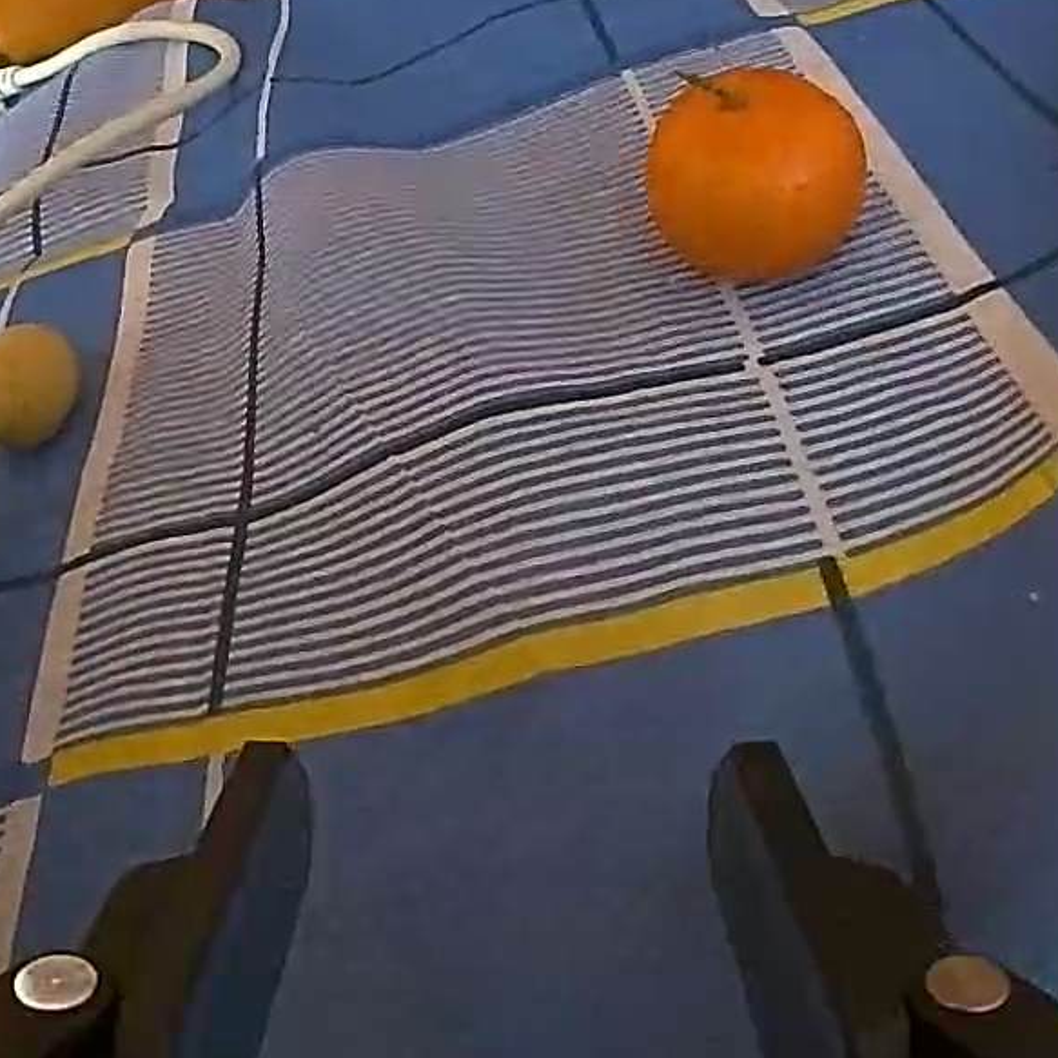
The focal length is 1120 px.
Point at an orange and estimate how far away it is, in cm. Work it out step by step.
Pixel: (759, 156)
Edge pixels: (646, 176), (864, 176)
Size in pixels = 864 − 646 = 218 px
Real size ≈ 3.7 cm
Depth = focal length × real size / size in pixels = 1120 × 3.7 / 218 = 19.0 cm
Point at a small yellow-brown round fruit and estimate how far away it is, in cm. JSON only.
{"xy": [22, 387], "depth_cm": 22.8}
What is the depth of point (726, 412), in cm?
17.5
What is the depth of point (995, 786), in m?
0.114
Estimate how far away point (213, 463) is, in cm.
20.8
